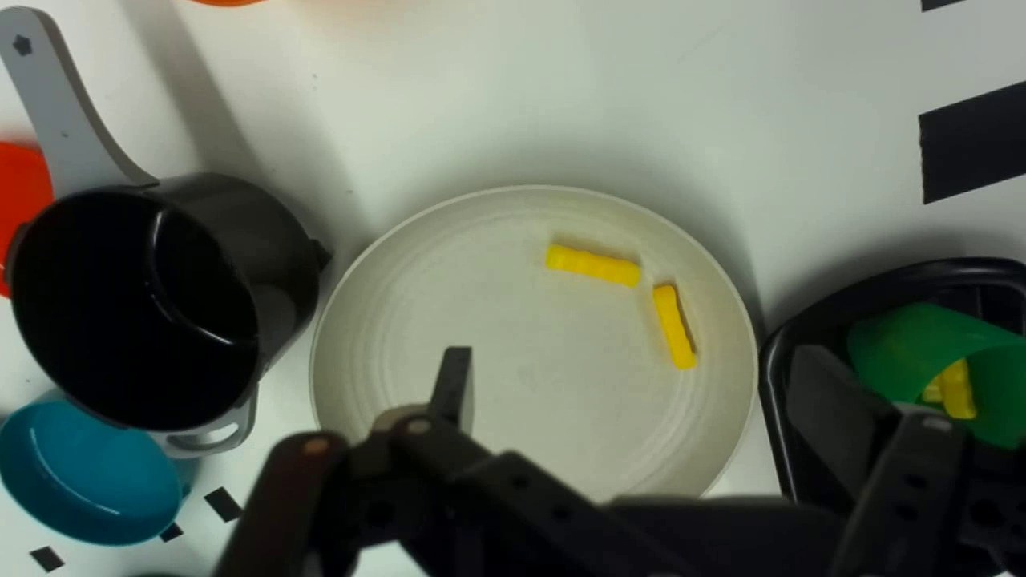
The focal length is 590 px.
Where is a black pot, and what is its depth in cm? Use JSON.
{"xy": [233, 211], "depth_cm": 27.1}
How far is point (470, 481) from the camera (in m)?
0.092
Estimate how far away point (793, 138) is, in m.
0.308
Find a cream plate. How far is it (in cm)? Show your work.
Pixel: (497, 336)
Endpoints: (339, 282), (756, 385)
Apparent size = √((756 - 339)² + (385 - 282)²) = 430 px
Physical size ≈ 23.5 cm
Depth = focal length · physical size / apparent size = 590 · 23.5 / 430 = 32.2 cm
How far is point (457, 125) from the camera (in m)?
0.307
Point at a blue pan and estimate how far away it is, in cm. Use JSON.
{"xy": [89, 473], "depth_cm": 39.4}
